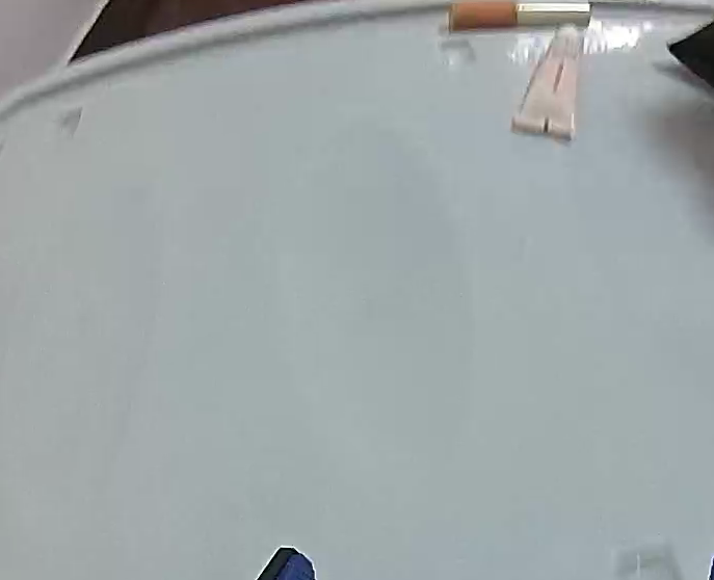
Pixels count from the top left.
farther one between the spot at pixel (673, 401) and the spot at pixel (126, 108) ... The spot at pixel (126, 108).
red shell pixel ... No red shell visible.
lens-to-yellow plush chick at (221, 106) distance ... Not found.
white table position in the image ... (408, 367)
